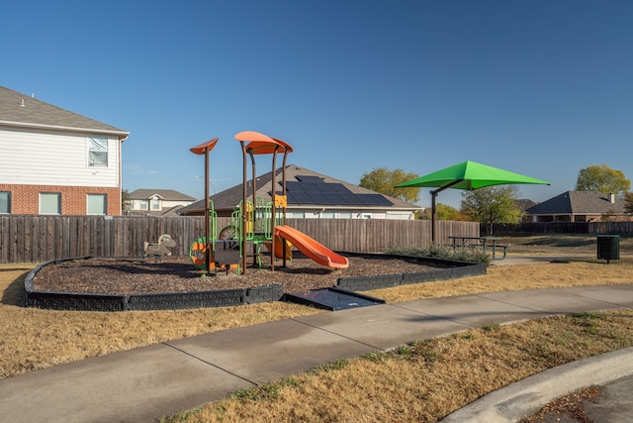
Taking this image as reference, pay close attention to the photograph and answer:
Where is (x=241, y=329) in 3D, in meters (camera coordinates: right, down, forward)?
(-0.97, 1.54, 6.34)

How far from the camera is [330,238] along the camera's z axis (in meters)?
23.2

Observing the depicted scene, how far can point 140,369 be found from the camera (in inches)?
186

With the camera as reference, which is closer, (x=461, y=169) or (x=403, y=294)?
(x=403, y=294)

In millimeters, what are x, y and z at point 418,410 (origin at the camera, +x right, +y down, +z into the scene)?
(815, 1583, 3867)

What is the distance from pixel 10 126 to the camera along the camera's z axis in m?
20.5

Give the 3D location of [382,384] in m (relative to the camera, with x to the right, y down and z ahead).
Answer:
(0.59, 1.54, 4.33)

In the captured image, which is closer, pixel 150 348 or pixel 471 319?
pixel 150 348

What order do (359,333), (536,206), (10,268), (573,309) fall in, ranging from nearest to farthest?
(359,333), (573,309), (10,268), (536,206)

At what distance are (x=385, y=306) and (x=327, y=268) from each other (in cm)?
492

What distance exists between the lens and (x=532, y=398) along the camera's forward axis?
4.27 m

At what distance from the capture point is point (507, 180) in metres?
15.8

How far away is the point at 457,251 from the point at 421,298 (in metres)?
8.39

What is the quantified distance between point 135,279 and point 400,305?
18.5 feet

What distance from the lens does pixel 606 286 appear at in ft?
34.2

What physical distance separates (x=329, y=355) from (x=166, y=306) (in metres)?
3.59

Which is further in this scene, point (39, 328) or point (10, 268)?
point (10, 268)

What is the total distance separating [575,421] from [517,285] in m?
6.75

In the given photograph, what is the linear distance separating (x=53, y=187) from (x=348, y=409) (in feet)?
69.2

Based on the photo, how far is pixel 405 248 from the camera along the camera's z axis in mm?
17406

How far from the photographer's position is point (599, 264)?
1616 cm

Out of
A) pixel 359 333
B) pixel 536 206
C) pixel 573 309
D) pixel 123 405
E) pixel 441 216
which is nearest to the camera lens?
pixel 123 405

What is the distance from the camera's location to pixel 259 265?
12266 mm
